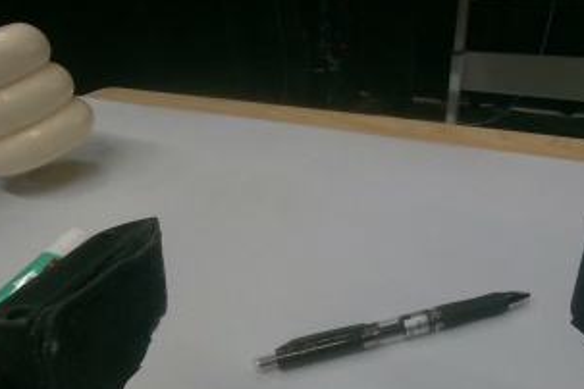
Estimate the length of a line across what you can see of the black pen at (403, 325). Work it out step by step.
Physical span ≈ 14.7 cm
Endpoints: (256, 363), (529, 294)
Span in the image = √((529 - 256)² + (363 - 294)²) = 282 px
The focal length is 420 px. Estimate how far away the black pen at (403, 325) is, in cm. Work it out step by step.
Depth = focal length × physical span / span in the image = 420 × 14.7 / 282 = 21.9 cm
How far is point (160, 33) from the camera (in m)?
1.445
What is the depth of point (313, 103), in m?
1.806
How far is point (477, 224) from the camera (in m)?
0.292
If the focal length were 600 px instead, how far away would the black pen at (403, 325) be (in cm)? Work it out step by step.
Depth = focal length × physical span / span in the image = 600 × 14.7 / 282 = 31.3 cm
